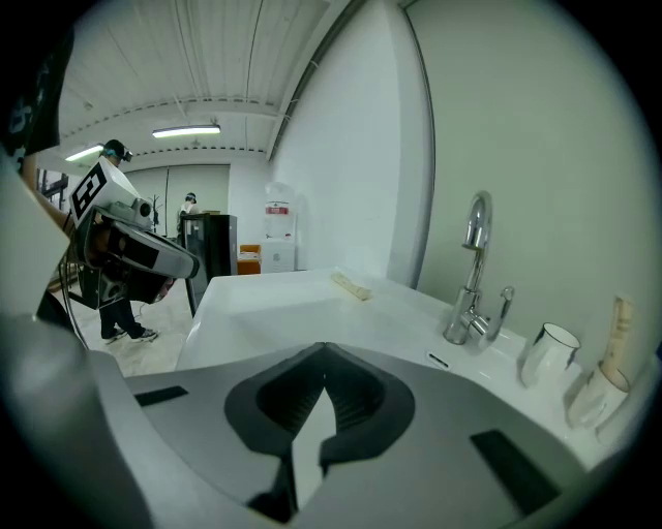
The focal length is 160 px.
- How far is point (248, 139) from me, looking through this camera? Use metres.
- Roughly 2.617 metres.
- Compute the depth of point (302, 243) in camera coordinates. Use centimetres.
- It's roughly 124.7 centimetres from the lens.
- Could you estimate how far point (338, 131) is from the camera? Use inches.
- 26.6 inches or so.
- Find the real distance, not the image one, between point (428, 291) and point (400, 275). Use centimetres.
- The distance is about 11.9 centimetres.
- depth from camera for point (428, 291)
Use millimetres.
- The camera is 491 millimetres from point (428, 291).
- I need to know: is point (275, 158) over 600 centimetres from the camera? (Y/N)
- N
